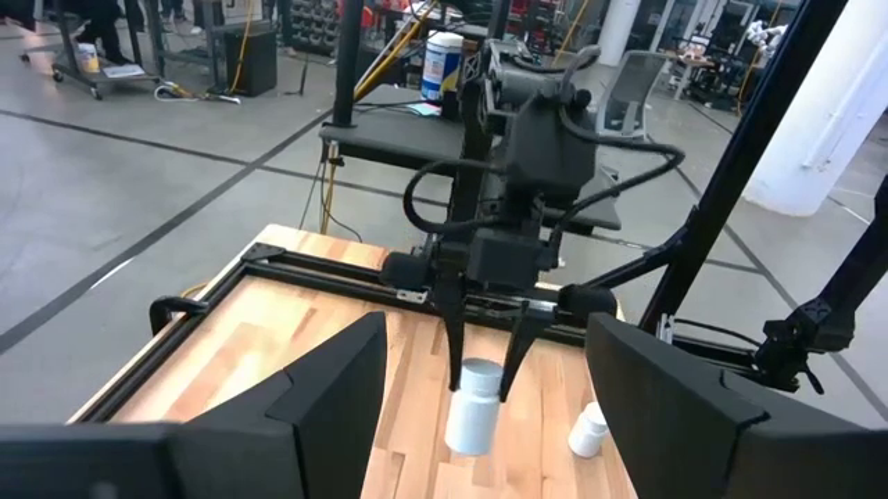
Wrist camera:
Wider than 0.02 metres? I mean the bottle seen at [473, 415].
yep
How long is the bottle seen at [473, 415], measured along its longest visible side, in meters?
about 0.077 metres
